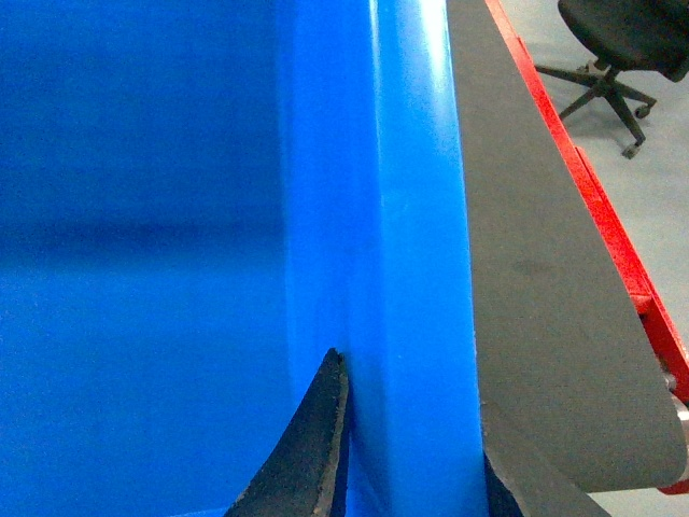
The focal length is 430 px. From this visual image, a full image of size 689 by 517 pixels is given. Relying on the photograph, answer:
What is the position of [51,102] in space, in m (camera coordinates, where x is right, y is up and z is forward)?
(-0.158, 0.087, 0.225)

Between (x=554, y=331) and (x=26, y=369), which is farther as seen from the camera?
(x=554, y=331)

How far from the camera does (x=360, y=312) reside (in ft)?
0.27

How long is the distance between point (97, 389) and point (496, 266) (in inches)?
13.94

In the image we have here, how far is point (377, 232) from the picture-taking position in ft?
0.23

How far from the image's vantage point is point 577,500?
6.1 centimetres

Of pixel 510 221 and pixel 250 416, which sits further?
pixel 510 221

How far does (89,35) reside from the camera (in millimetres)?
233

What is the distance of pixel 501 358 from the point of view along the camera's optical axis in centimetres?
36.5

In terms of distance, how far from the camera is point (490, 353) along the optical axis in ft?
1.18

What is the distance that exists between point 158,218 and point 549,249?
0.39 m

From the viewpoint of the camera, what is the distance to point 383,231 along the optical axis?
6.9 cm

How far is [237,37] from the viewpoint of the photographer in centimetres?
23.8

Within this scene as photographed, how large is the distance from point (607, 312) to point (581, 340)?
4.8cm

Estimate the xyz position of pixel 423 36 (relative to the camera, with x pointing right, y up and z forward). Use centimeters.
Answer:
(1.2, 4.0, 7.5)

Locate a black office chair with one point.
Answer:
(619,43)

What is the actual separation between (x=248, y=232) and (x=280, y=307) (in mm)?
44

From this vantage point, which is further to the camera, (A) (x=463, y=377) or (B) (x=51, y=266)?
(B) (x=51, y=266)
